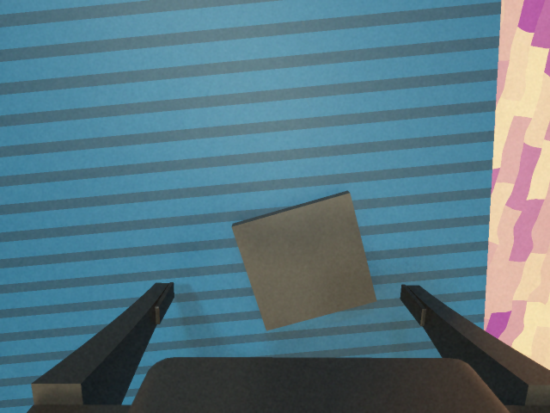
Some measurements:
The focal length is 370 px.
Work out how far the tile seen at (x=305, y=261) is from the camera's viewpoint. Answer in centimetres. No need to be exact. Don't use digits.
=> sixteen centimetres
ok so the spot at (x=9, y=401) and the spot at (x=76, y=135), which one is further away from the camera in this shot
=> the spot at (x=9, y=401)
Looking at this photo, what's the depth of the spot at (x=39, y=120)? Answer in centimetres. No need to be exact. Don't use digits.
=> fifteen centimetres
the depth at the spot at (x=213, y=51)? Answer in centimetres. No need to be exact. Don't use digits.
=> fifteen centimetres
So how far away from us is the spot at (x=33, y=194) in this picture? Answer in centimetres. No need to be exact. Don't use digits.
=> sixteen centimetres
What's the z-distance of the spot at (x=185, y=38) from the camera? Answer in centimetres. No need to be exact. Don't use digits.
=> fifteen centimetres
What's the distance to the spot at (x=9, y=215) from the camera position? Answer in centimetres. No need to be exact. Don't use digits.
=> sixteen centimetres
